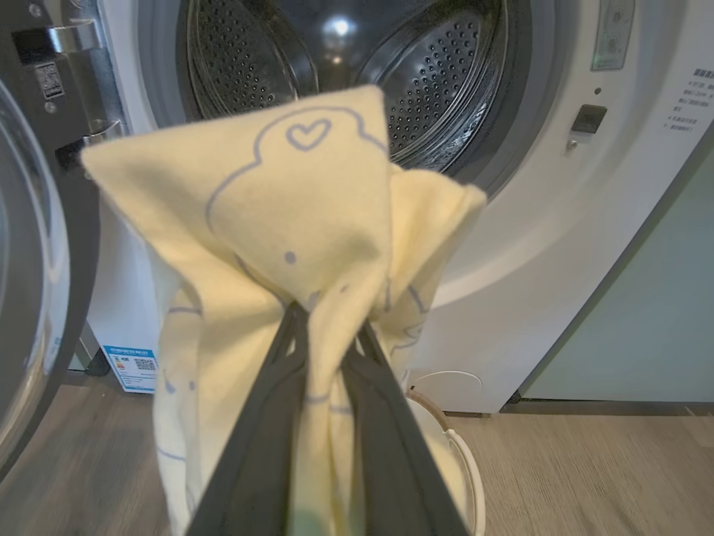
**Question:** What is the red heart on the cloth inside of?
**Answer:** The heart is blue-grey rather than red, and it sits inside a curved outline of the same colour.

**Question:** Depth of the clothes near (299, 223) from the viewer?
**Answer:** 0.080 m

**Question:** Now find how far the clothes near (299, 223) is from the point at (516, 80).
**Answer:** 0.297 m

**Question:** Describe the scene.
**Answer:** A gripper holds up a pale yellow cloth with blue line drawings in front of a white front-loading washing machine. The machine's round door is open, showing a metal drum inside. Behind the cloth, part of a white basket or bucket sits on a wood-look floor.

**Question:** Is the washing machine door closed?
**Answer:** No, the door is standing open.

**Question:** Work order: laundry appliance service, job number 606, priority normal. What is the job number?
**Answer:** The job number is 606.

